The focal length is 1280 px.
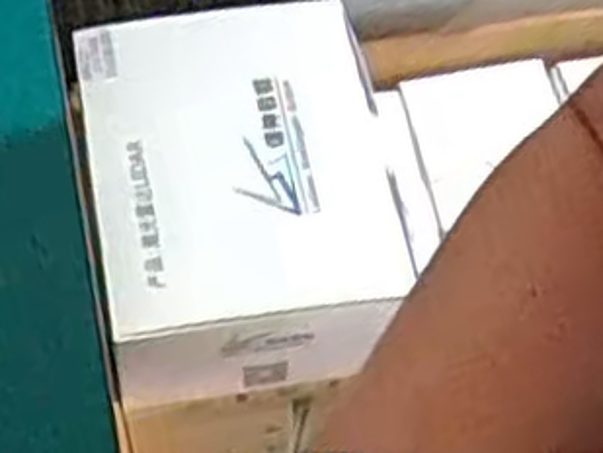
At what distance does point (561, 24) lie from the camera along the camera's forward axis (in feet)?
3.643

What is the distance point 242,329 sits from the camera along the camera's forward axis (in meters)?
0.852

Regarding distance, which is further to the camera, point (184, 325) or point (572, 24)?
point (572, 24)

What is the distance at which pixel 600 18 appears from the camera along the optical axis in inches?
43.85

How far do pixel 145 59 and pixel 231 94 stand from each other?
0.071 metres

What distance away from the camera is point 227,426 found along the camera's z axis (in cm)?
99.3

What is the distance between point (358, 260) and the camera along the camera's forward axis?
86.5cm

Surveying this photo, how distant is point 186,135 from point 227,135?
0.096 ft

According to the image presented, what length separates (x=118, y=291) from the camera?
0.839m

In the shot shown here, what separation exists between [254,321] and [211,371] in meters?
0.064

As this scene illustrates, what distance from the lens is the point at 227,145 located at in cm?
90.9

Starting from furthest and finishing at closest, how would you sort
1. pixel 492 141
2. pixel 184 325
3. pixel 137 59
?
pixel 492 141
pixel 137 59
pixel 184 325

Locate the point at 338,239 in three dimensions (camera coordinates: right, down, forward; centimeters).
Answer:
(2.4, 0.9, 87.7)

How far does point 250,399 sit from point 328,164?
0.185 metres

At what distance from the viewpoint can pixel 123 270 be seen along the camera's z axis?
0.850m

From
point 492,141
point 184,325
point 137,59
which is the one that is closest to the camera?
point 184,325

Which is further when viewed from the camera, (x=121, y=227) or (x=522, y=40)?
(x=522, y=40)

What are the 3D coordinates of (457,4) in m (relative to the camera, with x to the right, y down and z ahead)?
(0.127, -0.181, 1.085)

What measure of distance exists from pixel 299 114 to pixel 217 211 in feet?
0.326

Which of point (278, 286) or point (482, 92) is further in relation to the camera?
point (482, 92)

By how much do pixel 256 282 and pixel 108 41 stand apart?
0.228 metres

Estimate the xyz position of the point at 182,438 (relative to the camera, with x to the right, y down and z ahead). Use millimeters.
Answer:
(-95, 168, 1002)

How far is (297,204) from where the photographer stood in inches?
35.02
